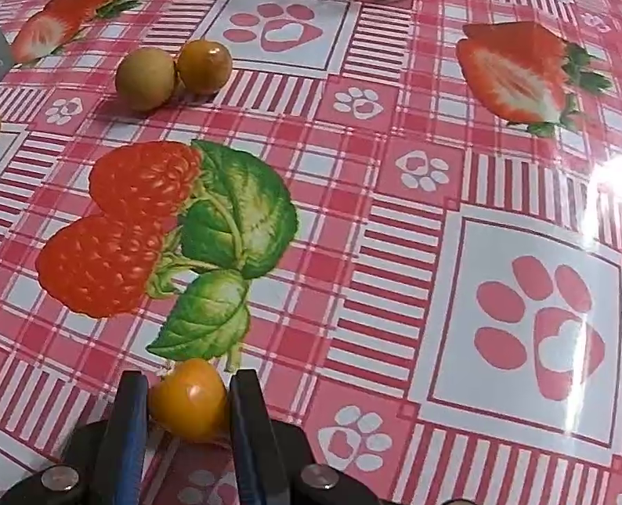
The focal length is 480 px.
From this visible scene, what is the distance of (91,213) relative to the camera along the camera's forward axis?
164 millimetres

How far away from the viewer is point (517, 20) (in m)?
0.22

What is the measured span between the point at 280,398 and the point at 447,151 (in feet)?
0.35

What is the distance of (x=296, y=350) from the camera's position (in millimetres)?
138

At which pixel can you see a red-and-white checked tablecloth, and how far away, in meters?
[355,217], 0.160 meters

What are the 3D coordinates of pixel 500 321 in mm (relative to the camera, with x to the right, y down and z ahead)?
(60, 20, 140)

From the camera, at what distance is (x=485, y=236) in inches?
6.12

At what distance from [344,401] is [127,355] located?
0.218ft

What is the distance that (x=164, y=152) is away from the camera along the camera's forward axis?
178 millimetres

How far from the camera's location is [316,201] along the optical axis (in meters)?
0.16

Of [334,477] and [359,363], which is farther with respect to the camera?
[359,363]

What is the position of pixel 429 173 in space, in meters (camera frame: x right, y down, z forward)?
(0.044, -0.028, 0.169)

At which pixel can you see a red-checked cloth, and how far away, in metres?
[551,170], 0.170 metres

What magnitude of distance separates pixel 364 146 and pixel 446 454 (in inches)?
4.30

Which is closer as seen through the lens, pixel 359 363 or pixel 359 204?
pixel 359 363

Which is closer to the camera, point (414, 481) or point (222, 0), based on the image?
point (414, 481)

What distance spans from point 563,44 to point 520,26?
25 millimetres

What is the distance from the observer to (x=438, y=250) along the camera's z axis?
0.15m

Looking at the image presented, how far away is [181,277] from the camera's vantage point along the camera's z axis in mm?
150
